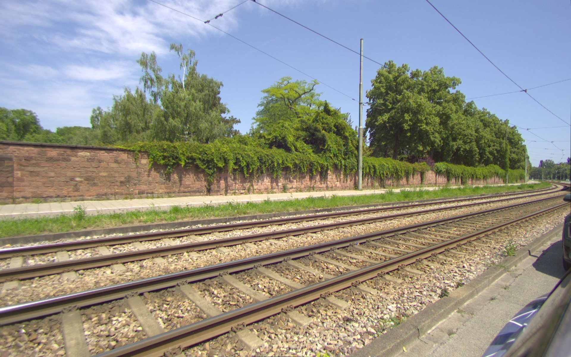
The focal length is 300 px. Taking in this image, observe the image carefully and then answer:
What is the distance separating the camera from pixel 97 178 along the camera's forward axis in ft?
39.0

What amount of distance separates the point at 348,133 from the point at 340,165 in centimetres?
239

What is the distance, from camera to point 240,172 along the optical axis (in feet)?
53.0

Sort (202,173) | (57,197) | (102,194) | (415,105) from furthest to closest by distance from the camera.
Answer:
(415,105) > (202,173) > (102,194) > (57,197)

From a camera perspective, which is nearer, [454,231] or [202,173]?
[454,231]

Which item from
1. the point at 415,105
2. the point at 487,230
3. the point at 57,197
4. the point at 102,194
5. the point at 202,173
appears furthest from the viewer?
the point at 415,105

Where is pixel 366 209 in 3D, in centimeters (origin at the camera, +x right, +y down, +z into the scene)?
(348, 135, 1214)

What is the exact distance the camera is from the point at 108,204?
1083 cm

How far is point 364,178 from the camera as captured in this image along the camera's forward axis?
24.4 m

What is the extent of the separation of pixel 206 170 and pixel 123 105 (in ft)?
98.2

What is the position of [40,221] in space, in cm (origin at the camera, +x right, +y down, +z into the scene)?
(-558, 103, 683)

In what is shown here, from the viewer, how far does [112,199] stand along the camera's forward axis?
480 inches

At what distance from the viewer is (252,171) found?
16644 mm

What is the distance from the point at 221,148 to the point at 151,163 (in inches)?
139

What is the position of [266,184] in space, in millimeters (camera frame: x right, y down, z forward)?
(-895, 552, 17502)

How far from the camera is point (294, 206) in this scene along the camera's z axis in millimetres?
11266

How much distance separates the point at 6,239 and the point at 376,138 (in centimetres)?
4377

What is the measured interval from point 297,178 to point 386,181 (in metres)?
11.5

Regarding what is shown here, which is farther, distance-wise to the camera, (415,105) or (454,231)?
(415,105)

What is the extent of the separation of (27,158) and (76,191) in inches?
73.6

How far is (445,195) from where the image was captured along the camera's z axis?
63.2 feet

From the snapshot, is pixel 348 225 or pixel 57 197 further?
pixel 57 197

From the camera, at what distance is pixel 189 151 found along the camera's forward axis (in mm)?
14113
